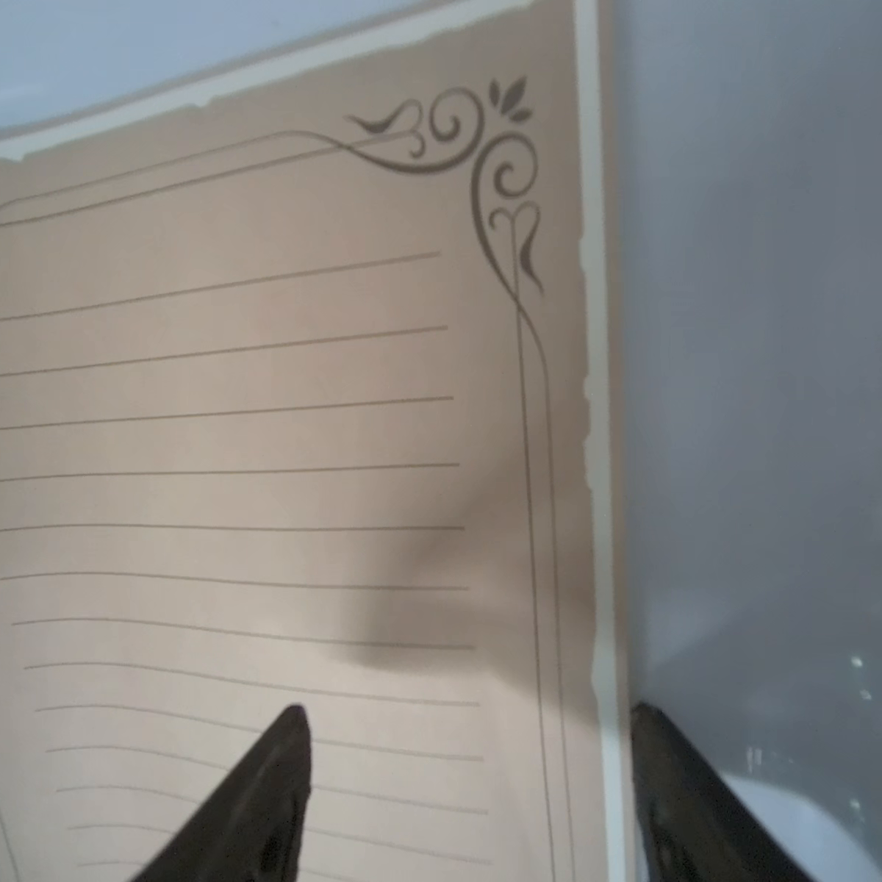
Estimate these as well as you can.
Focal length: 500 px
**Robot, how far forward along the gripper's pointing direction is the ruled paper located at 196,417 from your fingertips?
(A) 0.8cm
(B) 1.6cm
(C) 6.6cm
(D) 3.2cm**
D

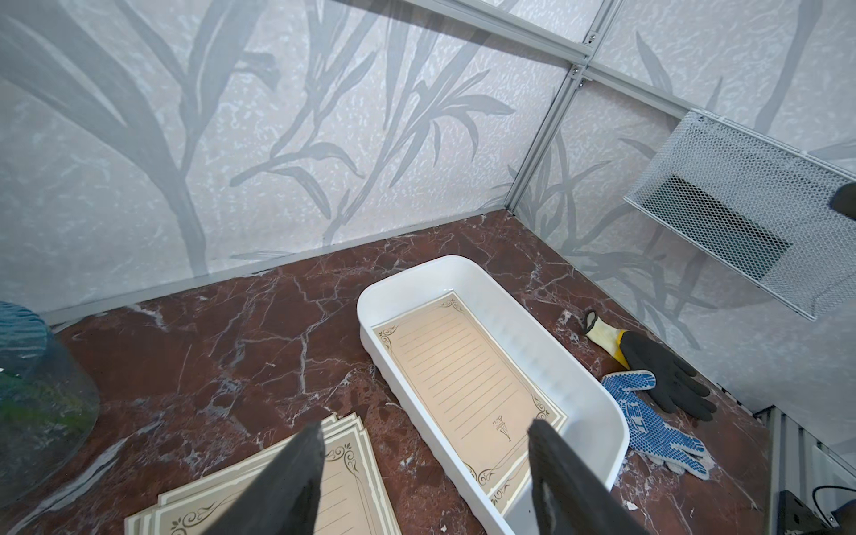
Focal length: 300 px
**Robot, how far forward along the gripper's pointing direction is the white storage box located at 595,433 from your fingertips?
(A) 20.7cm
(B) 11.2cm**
A

